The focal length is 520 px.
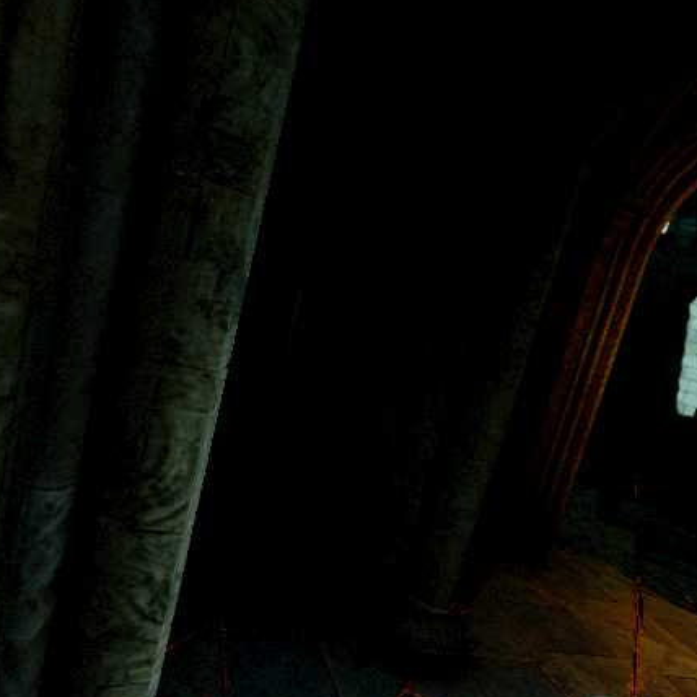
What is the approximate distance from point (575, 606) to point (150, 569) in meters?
4.44

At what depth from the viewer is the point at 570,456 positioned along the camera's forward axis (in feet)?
17.7

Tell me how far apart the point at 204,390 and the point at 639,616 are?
507 cm

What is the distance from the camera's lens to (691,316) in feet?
44.5

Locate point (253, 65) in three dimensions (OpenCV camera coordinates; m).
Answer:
(-0.17, -0.48, 0.92)

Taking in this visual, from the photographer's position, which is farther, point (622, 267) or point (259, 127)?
point (622, 267)

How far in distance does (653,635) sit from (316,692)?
3149 mm

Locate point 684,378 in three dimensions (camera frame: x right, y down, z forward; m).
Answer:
(7.92, 0.80, 13.52)

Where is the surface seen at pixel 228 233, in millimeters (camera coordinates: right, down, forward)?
(-226, -206, 945)

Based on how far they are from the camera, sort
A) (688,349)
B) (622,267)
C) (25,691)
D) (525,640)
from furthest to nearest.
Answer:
(688,349) → (622,267) → (525,640) → (25,691)

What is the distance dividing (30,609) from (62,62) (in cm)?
85

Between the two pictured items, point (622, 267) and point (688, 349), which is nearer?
point (622, 267)

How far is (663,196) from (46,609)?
5666 millimetres

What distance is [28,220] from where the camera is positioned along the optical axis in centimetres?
53

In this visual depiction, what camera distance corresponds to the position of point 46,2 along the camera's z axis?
19.9 inches

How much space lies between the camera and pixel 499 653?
3.35 m

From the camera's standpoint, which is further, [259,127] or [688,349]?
[688,349]

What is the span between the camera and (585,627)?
4.09m

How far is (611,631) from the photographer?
4.16 meters

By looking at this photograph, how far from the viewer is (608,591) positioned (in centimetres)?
493

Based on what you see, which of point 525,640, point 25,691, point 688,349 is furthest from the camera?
point 688,349

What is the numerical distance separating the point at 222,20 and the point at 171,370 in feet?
1.98

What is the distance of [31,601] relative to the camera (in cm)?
82
